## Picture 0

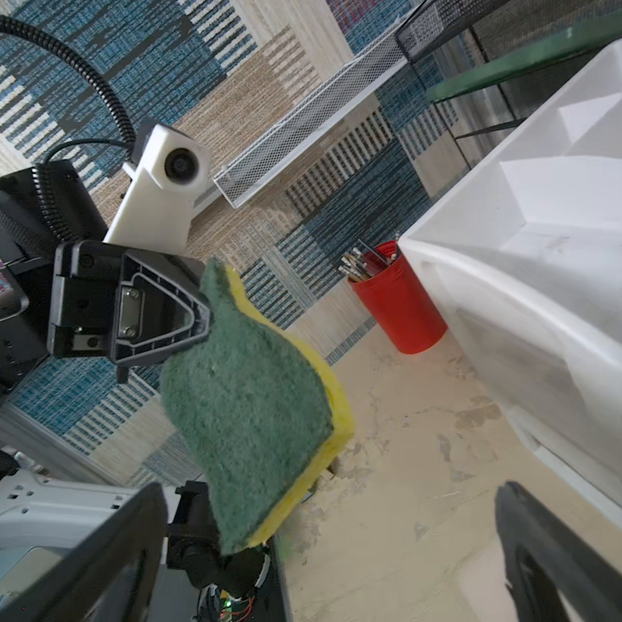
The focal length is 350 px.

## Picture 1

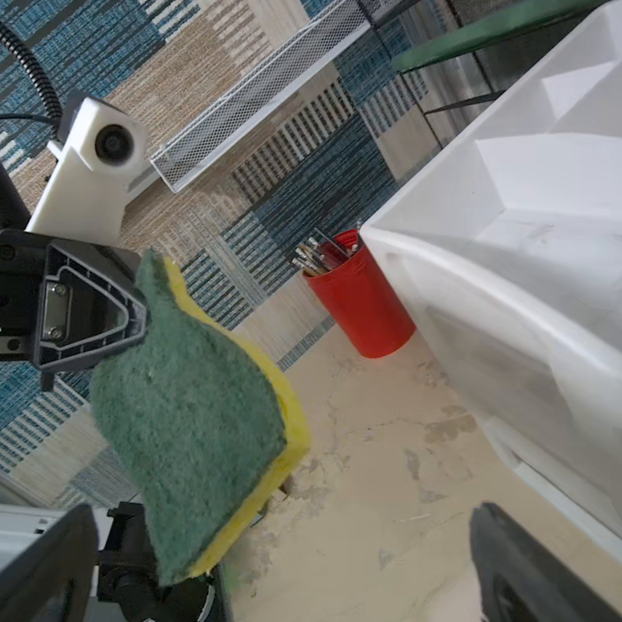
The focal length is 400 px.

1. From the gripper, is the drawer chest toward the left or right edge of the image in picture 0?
Right
